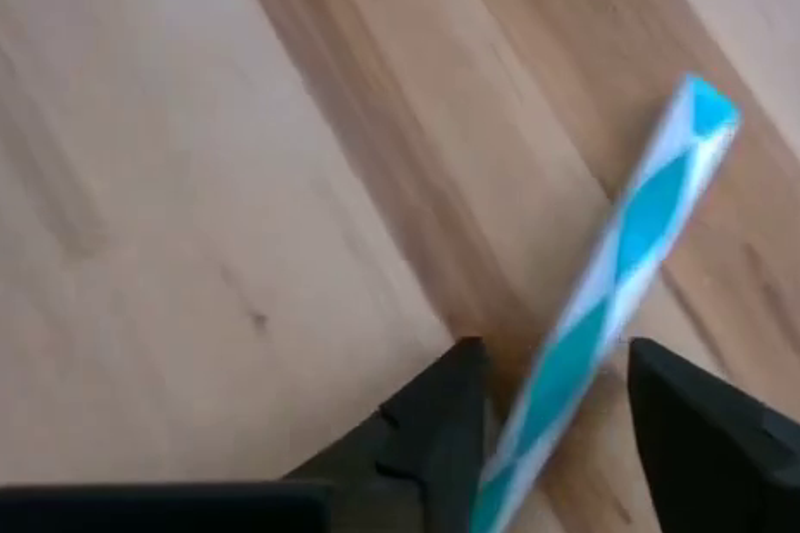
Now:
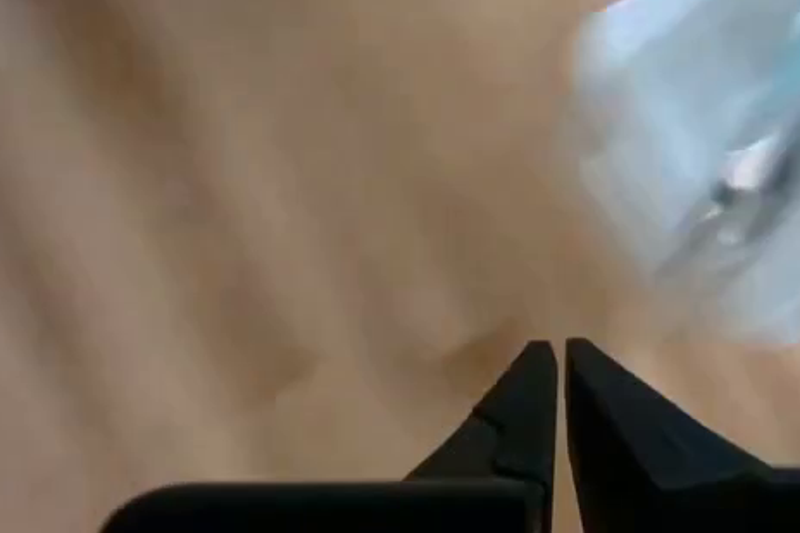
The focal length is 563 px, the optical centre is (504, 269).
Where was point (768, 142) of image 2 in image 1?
out of view
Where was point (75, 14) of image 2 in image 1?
out of view
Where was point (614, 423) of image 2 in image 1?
on the gripper
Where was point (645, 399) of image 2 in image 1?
on the gripper
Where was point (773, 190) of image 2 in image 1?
out of view
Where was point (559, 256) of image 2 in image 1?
out of view
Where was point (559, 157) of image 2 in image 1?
out of view
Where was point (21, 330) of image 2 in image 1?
[439, 296]
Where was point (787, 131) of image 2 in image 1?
out of view
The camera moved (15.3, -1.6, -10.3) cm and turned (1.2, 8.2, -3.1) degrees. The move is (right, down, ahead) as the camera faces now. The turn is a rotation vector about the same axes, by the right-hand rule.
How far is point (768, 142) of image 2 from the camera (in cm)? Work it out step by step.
Same point in image 1: out of view, so can't triangulate
Depth by eye ≈ 26.0 cm
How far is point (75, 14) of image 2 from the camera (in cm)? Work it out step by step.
Same point in image 1: out of view, so can't triangulate
Depth by eye ≈ 23.3 cm
